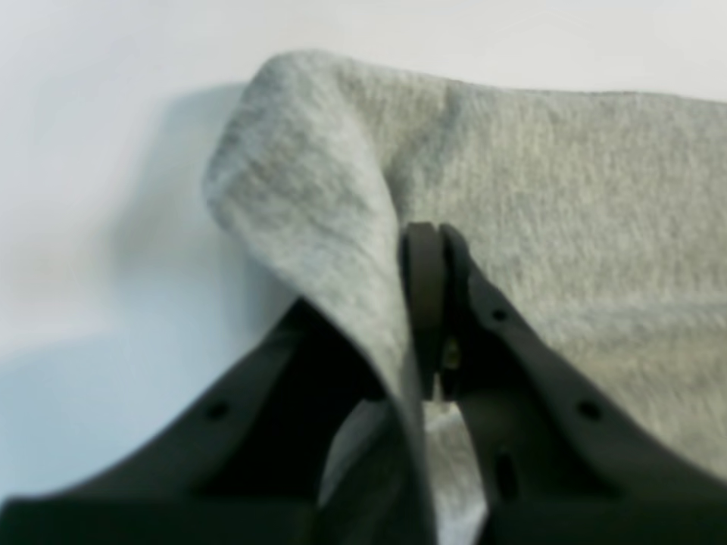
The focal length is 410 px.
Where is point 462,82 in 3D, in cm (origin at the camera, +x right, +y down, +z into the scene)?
(3.2, -6.0, 12.8)

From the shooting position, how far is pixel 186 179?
121 millimetres

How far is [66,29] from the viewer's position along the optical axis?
0.13m

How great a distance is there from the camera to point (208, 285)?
0.394 feet

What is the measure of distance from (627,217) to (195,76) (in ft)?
0.46

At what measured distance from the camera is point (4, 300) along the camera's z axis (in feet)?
0.39

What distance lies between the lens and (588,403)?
6.1 cm

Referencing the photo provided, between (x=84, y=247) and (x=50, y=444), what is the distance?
0.170 feet

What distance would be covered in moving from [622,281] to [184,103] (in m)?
0.14

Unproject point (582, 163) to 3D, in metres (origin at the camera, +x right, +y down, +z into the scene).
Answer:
(0.071, -0.035, 0.127)

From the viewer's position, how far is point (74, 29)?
12.6 cm

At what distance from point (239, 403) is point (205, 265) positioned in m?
0.06

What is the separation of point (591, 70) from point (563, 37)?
0.01 metres

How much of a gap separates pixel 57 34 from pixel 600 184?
16.8cm

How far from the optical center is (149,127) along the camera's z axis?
12.3 centimetres

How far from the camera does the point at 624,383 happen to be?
0.402 feet

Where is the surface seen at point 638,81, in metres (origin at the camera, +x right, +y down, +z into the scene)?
(0.095, -0.067, 0.133)

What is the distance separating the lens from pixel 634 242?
0.12m
